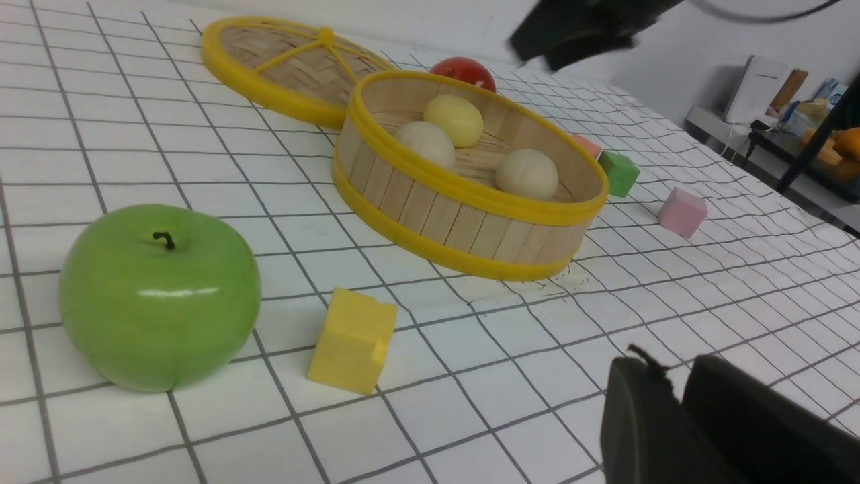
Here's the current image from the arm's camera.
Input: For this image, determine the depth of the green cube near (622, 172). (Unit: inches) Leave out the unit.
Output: 25.1
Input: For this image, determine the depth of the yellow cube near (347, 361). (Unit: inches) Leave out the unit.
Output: 11.7
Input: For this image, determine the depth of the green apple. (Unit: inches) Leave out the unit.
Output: 9.3
